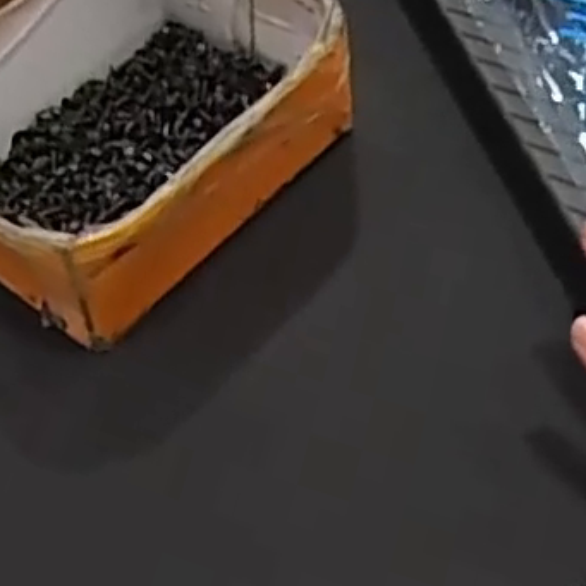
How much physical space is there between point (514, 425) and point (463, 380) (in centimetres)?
2.8

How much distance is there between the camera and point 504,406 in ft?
1.391

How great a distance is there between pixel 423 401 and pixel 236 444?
8.2 centimetres

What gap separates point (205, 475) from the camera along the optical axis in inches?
17.51

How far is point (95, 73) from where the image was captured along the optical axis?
0.534 m

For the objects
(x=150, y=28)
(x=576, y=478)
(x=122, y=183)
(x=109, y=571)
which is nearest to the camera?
(x=576, y=478)

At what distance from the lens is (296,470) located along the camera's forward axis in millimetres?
442

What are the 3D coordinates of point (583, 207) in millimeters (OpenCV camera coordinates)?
(123, -36, 442)

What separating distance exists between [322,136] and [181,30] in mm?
109

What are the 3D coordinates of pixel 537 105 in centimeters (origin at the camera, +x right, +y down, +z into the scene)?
(11.3, -8.7, 48.5)

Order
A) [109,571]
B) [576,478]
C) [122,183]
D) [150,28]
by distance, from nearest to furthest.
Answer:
[576,478], [109,571], [122,183], [150,28]

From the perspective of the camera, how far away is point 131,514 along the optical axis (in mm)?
441

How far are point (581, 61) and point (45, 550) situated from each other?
1.106 ft

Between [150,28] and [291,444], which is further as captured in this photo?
[150,28]

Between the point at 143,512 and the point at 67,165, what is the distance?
169mm

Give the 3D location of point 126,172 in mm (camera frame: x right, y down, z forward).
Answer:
(-80, -58, 491)

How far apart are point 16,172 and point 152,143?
0.067 m

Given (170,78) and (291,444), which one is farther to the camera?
(170,78)

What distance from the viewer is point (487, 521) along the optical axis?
418 millimetres

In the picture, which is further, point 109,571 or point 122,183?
point 122,183

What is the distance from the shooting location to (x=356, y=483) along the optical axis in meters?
0.437

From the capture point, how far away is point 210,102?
0.517 m

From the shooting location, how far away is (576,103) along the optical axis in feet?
1.576
